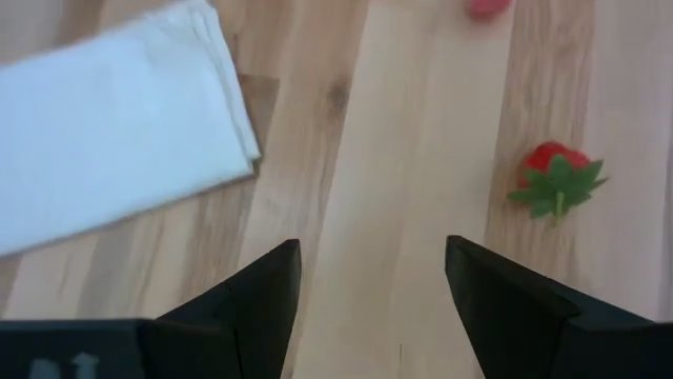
**Question:** Of the two, the strawberry at column 554, row 174 and the surface at column 531, row 325, which one is farther back?
**Answer:** The strawberry at column 554, row 174

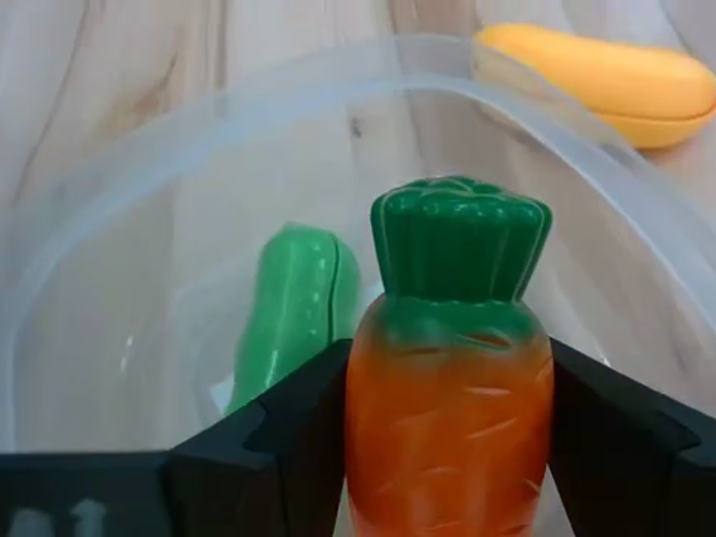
**Question:** Of the two, the toy carrot at column 449, row 390 and the surface at column 169, row 227, which one is farther back?
**Answer:** The surface at column 169, row 227

